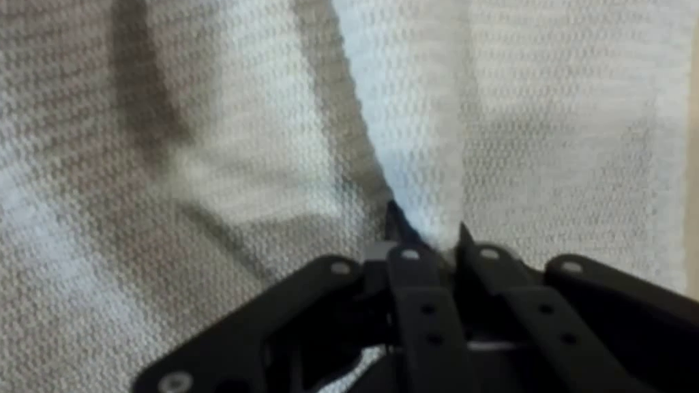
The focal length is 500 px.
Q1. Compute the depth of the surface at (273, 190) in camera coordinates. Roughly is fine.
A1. 0.17 m

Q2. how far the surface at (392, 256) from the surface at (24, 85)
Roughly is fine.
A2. 0.12 m

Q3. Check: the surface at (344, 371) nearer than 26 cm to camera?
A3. yes

